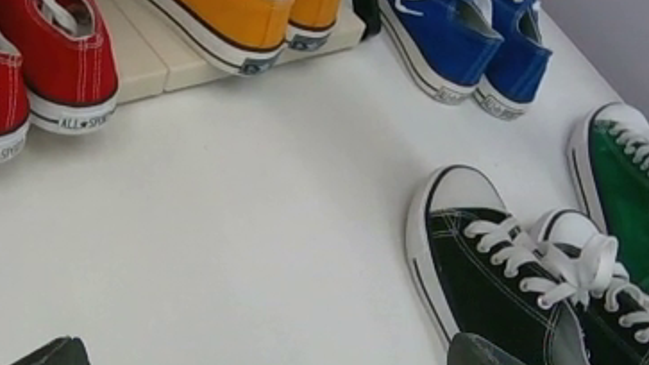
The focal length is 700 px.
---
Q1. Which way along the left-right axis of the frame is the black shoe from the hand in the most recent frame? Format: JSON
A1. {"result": "right"}

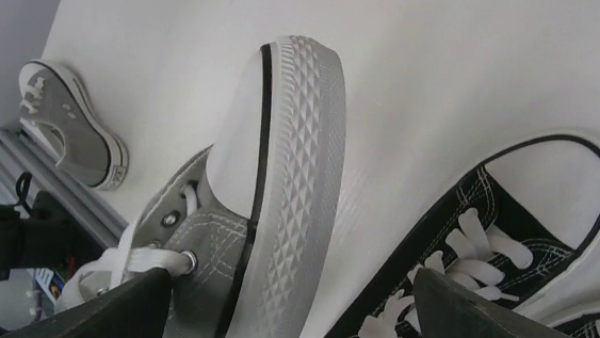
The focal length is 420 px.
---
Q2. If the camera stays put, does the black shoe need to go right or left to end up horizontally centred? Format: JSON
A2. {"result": "left"}

